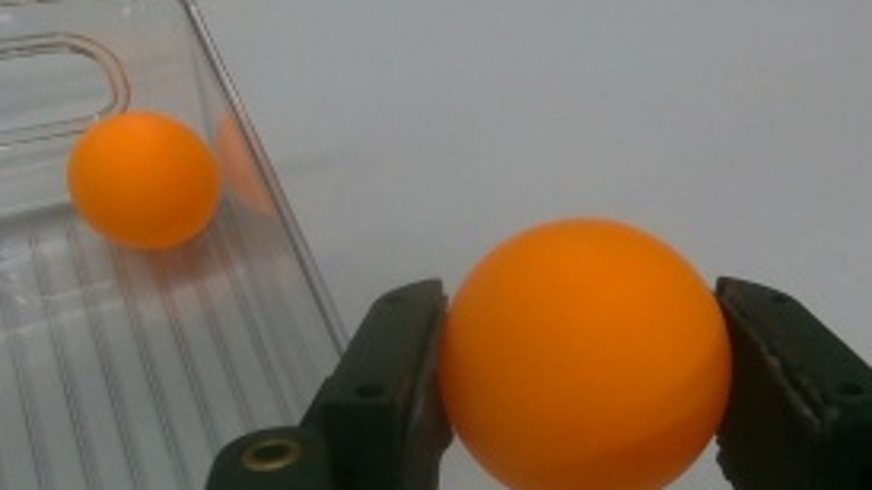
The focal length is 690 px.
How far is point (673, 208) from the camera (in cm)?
27.7
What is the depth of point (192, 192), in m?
0.199
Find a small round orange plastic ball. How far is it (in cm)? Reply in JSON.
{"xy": [583, 357], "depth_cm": 7.9}
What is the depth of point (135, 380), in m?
0.196
